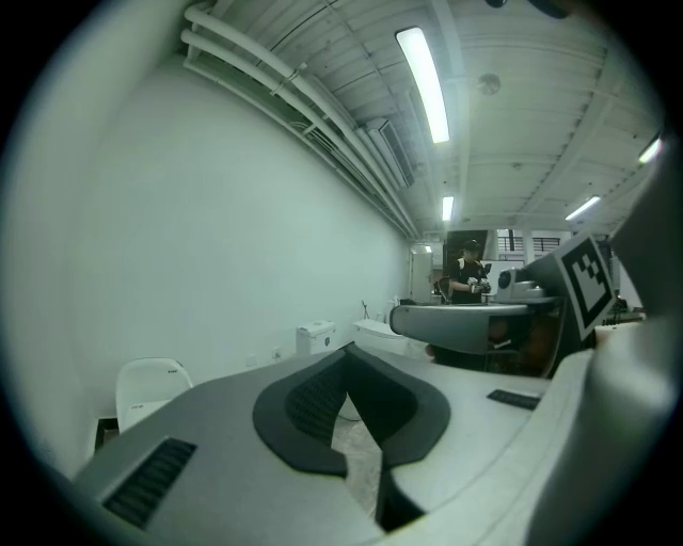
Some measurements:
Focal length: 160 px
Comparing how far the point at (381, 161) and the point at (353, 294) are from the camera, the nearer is the point at (381, 161).
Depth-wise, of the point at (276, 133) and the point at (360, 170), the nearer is the point at (276, 133).
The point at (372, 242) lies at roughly 9ft from the camera.
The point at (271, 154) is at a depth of 4ft.
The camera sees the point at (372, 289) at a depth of 9ft.
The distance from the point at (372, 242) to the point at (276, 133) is 7ft.
